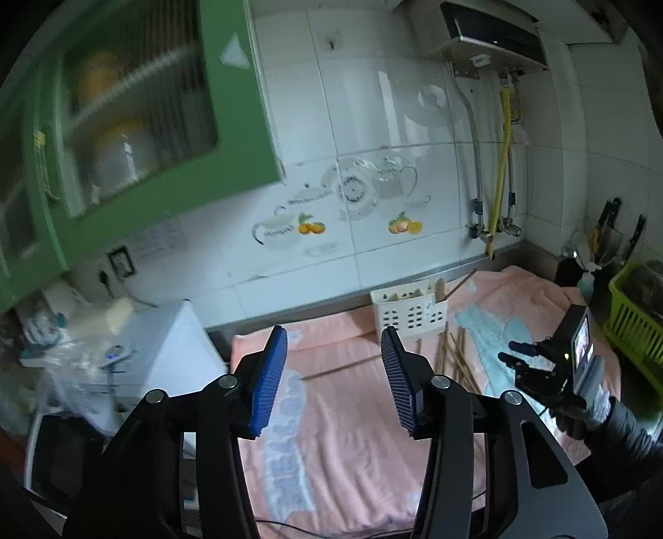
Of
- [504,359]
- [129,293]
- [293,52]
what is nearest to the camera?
[504,359]

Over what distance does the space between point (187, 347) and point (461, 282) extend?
0.76 meters

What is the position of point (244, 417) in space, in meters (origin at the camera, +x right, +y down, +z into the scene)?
(-0.026, 0.043, 0.061)

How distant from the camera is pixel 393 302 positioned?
581mm

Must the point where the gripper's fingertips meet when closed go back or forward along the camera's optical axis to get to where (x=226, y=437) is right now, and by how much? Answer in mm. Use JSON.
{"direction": "back", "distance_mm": 80}

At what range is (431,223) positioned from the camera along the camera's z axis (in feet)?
2.17

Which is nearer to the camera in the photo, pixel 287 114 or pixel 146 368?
pixel 146 368

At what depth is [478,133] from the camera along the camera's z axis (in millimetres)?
569

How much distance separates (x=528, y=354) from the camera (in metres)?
0.30

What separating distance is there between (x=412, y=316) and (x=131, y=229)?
0.59 meters

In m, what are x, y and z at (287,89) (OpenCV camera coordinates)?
(-0.102, -0.394, 0.458)

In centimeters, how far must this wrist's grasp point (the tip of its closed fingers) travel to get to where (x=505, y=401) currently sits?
9.0

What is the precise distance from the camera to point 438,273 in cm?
71.6

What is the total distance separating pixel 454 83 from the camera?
498mm

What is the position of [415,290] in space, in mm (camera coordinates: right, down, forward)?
(211, 57, 639)

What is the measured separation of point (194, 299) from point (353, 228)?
469 mm

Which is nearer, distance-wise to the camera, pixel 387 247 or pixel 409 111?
pixel 409 111

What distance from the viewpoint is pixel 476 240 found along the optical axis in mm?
713

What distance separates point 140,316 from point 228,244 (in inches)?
12.12

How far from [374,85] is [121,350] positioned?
0.82 metres

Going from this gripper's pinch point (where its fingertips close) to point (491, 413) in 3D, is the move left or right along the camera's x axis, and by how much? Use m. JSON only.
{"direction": "right", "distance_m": 0.048}

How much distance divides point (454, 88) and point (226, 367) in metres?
1.00

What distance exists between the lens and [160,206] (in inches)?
9.18

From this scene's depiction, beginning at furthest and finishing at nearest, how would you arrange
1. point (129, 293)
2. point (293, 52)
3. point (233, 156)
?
point (129, 293), point (293, 52), point (233, 156)

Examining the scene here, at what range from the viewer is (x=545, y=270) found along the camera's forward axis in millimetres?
656

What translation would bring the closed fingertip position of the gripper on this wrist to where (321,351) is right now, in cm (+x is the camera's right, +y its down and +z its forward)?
(-3.3, 19.1, 53.7)

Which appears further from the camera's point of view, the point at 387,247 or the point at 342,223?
the point at 387,247
